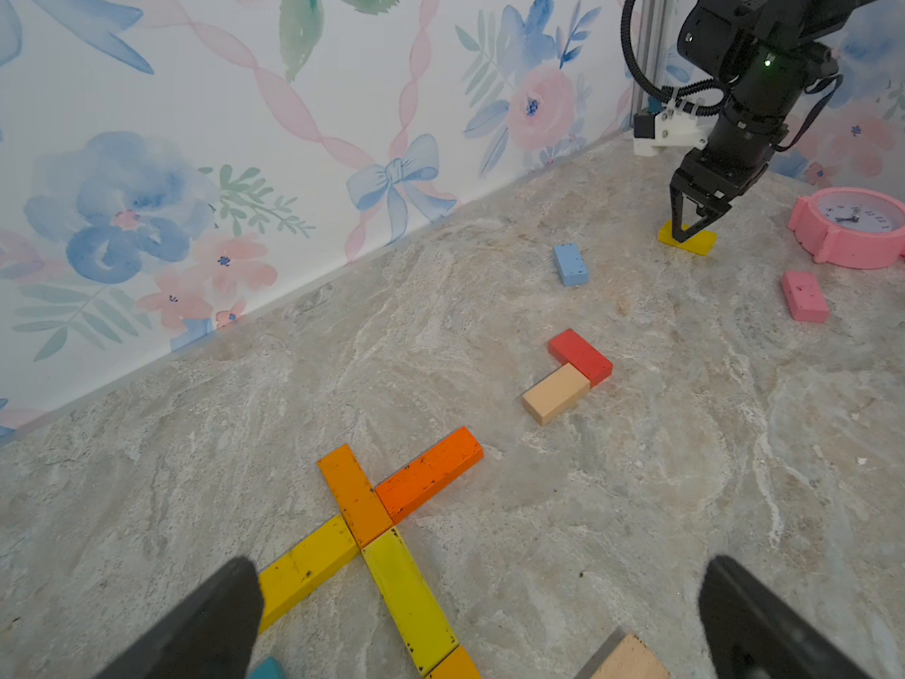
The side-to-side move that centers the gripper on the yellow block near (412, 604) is 48 millimeters to the left.
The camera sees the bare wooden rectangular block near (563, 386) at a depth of 425 millimeters.
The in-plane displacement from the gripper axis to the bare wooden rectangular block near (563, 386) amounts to 74 millimeters to the right and 163 millimeters down.
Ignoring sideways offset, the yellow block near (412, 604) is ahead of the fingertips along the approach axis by 131 millimeters.
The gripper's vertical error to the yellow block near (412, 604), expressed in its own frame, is 216 millimeters down.
